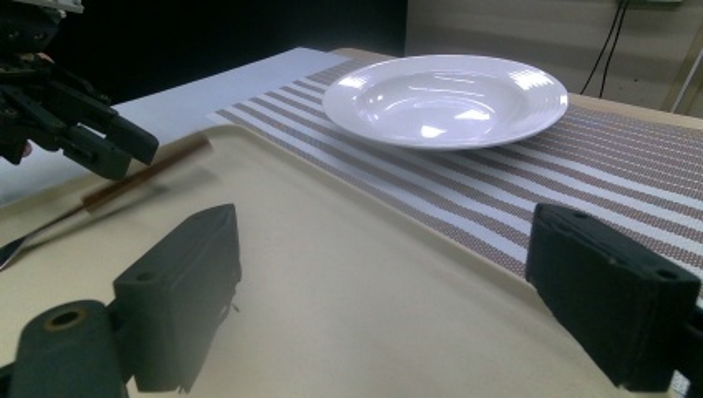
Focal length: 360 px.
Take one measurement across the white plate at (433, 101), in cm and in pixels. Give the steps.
Real size ≈ 20.2 cm
Edges: (324, 101), (567, 101)
Apparent size = 567 - 324 = 243 px
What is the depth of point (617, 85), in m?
1.215
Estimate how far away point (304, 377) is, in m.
0.159
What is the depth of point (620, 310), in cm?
6.6
